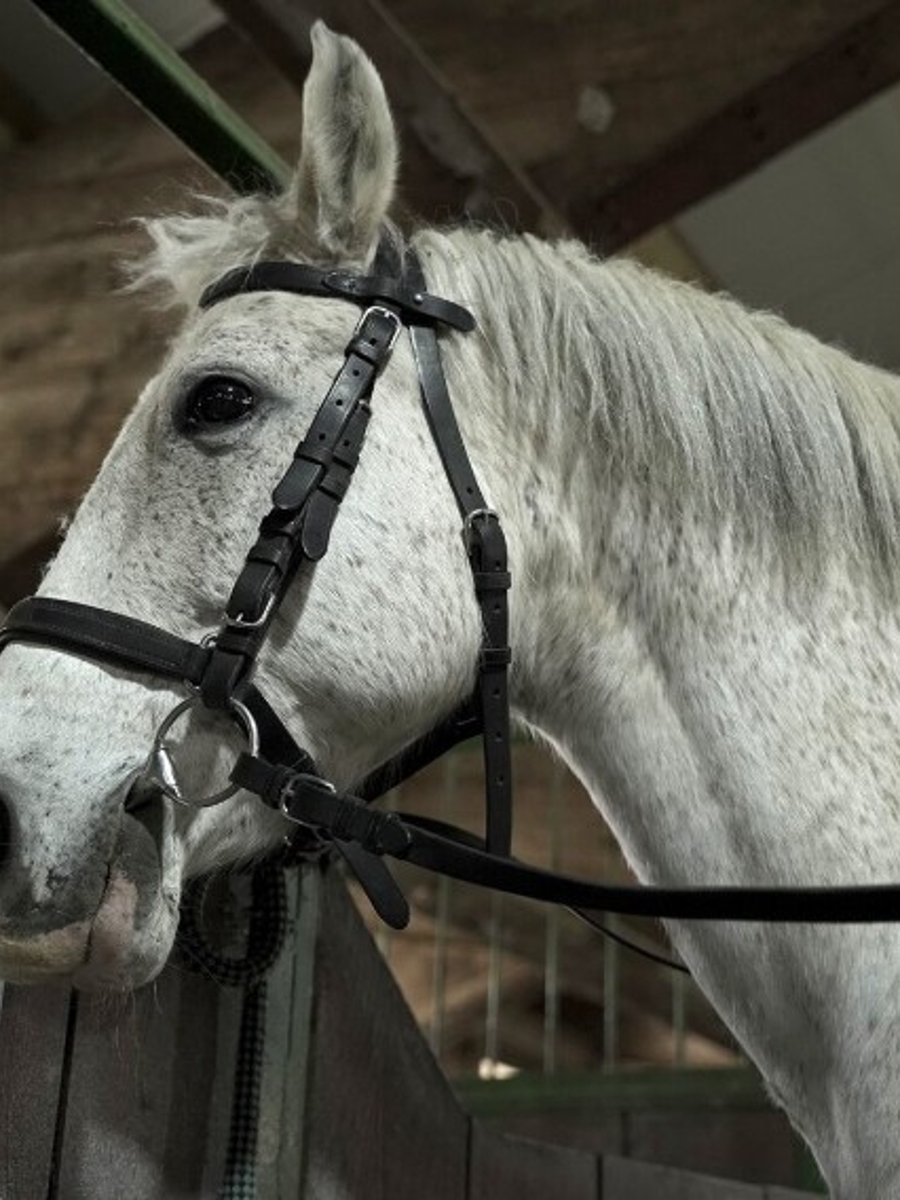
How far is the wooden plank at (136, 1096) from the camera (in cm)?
178.0
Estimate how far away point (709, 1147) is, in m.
3.55
